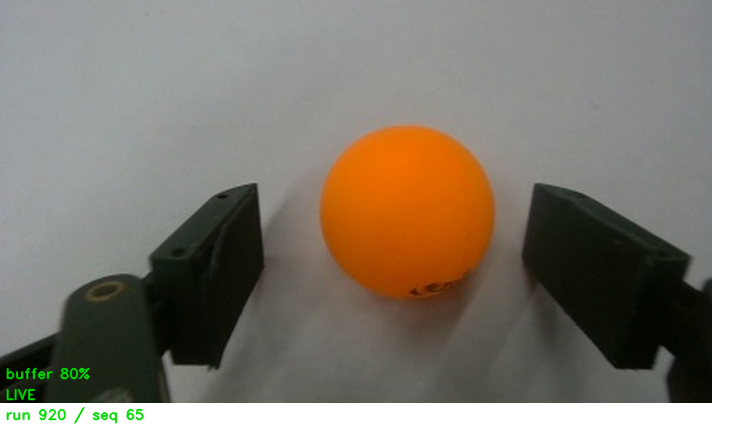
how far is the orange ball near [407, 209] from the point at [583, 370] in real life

2.6 inches.

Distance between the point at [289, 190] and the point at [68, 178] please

2.8 inches.

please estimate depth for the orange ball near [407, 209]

2.8 inches.

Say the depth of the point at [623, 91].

4.9 inches.

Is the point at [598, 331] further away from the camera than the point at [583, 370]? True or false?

False.

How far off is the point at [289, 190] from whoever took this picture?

4.4 inches.

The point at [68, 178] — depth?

4.6 inches.

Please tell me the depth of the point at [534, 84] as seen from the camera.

5.0 inches.

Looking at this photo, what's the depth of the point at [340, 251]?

3.2 inches.

